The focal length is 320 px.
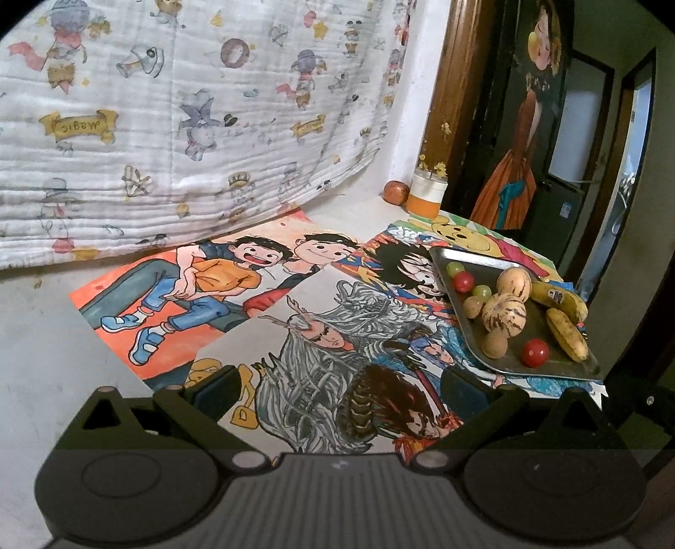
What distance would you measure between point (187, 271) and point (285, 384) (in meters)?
0.18

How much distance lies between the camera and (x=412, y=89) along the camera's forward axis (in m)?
0.67

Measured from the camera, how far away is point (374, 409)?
198 mm

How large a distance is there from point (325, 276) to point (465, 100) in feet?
2.19

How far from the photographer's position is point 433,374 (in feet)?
0.80

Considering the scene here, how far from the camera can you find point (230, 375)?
11.9cm

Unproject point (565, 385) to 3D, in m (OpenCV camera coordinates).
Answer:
(0.238, 0.098, 0.258)

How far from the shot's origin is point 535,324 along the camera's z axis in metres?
0.36

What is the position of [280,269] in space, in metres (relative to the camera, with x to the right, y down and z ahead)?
(-0.069, -0.027, 0.359)

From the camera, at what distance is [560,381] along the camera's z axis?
264 mm

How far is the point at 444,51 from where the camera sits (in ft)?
1.92

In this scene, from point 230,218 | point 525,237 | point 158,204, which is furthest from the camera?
point 525,237

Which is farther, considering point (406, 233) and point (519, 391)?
point (406, 233)

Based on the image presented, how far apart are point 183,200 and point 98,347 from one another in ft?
0.56

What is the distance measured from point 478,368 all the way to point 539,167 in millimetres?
1446

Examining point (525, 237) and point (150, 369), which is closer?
point (150, 369)

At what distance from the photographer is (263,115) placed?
31.8cm

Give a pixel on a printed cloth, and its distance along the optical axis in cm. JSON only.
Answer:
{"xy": [169, 126], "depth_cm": 23.2}
